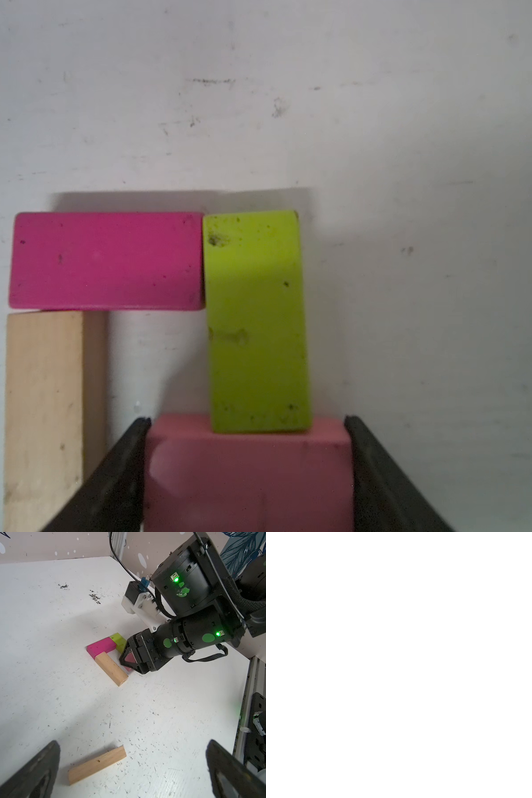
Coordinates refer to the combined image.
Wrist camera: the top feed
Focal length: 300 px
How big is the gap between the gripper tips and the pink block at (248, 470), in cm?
1.3cm
